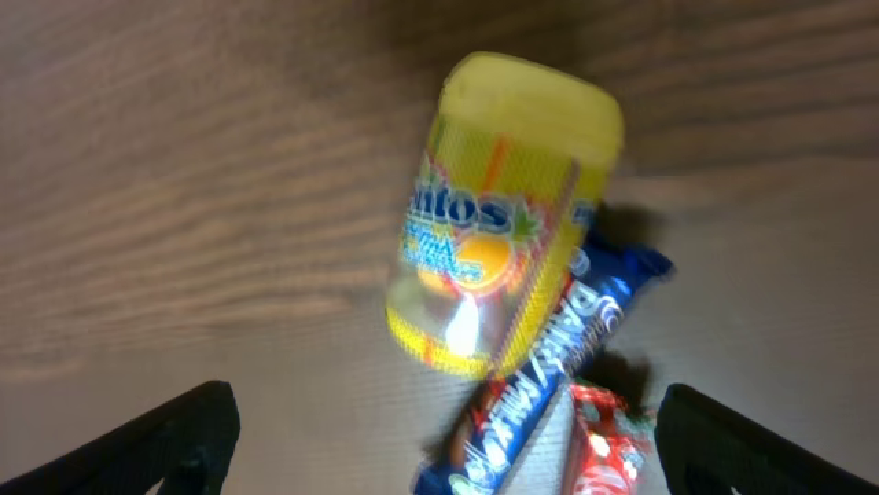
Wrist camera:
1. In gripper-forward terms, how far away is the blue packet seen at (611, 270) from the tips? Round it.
about 7 centimetres
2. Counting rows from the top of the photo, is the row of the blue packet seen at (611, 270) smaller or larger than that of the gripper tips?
smaller
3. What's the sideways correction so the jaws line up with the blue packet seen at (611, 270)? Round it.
right: 6 centimetres
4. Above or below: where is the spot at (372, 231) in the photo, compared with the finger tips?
above
